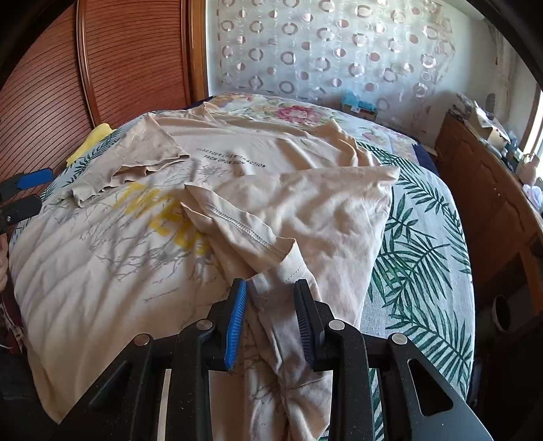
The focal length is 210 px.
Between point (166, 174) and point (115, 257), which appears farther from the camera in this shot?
point (166, 174)

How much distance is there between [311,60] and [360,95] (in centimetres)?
53.9

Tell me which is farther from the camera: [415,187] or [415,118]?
[415,118]

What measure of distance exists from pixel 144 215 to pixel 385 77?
6.678 feet

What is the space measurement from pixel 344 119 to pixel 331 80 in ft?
2.66

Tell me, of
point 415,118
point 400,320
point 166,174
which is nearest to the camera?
point 400,320

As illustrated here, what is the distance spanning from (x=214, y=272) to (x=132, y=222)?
102 millimetres

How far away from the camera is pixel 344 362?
54 mm

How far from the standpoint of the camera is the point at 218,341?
69mm

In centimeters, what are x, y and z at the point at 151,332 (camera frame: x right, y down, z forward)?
(-7.9, 7.2, 10.8)

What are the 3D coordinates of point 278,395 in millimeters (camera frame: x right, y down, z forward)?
(4, 97, 88)

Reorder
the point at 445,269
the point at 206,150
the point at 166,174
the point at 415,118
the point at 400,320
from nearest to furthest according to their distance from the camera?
the point at 400,320 < the point at 445,269 < the point at 166,174 < the point at 206,150 < the point at 415,118

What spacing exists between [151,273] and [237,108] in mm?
1183

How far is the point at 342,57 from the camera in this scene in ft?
4.47

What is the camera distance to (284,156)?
251 mm

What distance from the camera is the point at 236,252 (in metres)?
0.15

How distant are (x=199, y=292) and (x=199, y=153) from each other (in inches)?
7.31

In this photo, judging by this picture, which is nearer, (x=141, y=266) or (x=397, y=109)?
(x=141, y=266)

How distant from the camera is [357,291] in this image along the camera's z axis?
132mm

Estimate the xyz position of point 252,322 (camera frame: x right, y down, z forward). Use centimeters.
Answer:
(-1.1, 6.0, 11.3)

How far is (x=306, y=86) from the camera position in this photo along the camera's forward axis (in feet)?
5.50

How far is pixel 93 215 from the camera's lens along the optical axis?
0.568 feet

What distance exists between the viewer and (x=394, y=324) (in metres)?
0.12
